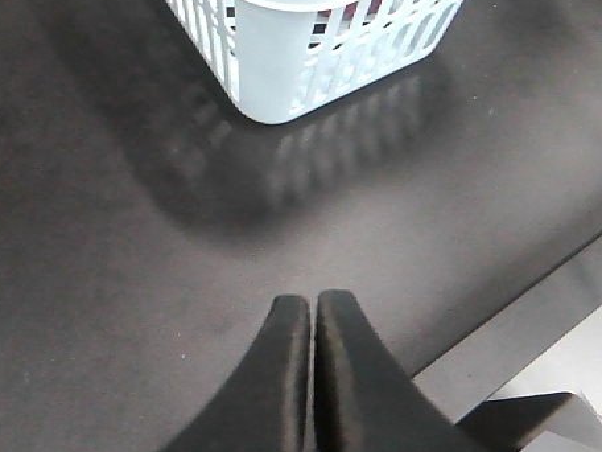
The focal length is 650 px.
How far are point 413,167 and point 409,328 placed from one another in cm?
10.0

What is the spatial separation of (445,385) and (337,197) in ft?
0.422

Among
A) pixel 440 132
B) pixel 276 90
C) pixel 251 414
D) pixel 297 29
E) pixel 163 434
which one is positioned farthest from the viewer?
pixel 440 132

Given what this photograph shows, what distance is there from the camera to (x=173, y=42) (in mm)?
416

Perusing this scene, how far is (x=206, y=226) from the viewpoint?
0.367m

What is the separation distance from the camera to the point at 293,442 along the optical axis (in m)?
0.074

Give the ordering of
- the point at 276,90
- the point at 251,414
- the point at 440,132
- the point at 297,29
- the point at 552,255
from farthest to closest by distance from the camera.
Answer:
the point at 440,132
the point at 552,255
the point at 276,90
the point at 297,29
the point at 251,414

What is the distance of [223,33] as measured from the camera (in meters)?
0.321

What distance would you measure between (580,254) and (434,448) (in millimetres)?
319

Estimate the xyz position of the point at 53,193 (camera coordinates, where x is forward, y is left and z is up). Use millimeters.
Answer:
(366, 136, 18)

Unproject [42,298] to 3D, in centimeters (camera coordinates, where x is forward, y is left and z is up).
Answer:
(34.2, 13.1, -3.6)

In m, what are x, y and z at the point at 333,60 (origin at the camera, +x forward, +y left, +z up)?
(0.348, -0.018, 0.090)

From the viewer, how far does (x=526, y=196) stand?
0.392 metres

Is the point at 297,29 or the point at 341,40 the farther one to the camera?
the point at 341,40

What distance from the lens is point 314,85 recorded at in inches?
14.13

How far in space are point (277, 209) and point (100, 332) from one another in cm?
11.4

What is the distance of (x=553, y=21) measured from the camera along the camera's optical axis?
1.495 ft

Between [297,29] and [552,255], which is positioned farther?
[552,255]

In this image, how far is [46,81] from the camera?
396mm

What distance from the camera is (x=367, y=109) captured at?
1.343 ft

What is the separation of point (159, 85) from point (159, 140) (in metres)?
0.040

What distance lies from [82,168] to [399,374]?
319mm
